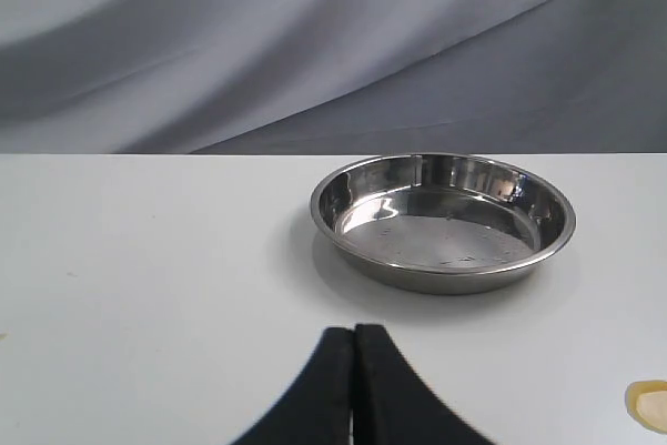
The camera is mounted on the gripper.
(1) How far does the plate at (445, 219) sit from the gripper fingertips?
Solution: roughly 17.7 inches
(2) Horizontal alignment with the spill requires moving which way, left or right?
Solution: right
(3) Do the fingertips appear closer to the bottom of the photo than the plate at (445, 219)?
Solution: yes
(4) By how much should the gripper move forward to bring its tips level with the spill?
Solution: roughly 7.3 inches
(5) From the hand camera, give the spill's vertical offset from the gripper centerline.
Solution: down by 5.7 inches
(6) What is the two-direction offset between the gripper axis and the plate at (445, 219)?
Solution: right by 3.8 inches, down by 4.0 inches
